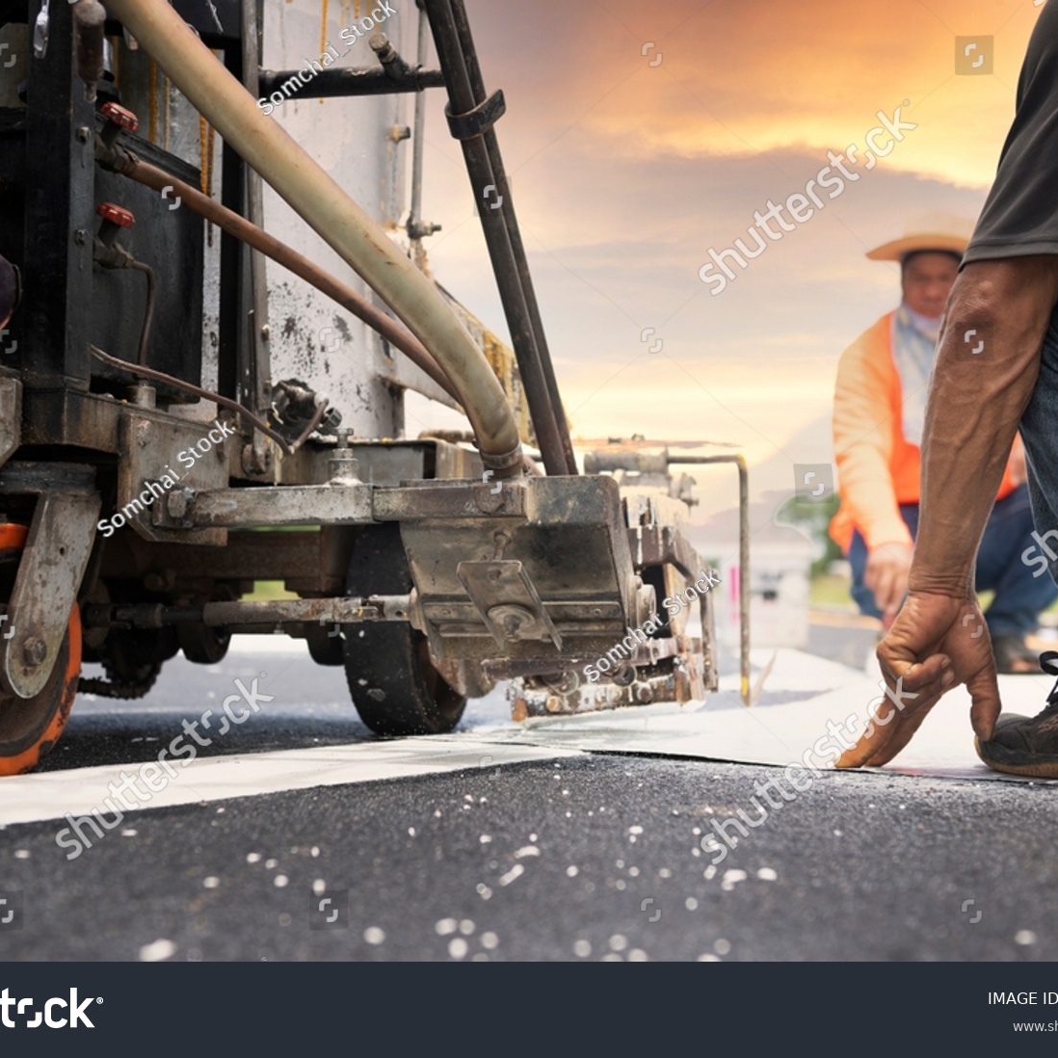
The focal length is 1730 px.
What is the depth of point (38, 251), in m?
1.649
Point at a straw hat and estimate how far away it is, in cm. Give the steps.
Location: (927, 236)
Endpoints: (866, 254), (972, 224)
Apparent size = sqrt((972 - 866)^2 + (254 - 224)^2) = 110 px
True size ≈ 26.9 cm
Depth = focal length * true size / apparent size = 1730 * 26.9 / 110 = 423.1 cm
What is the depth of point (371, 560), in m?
2.014
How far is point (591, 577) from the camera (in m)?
1.685
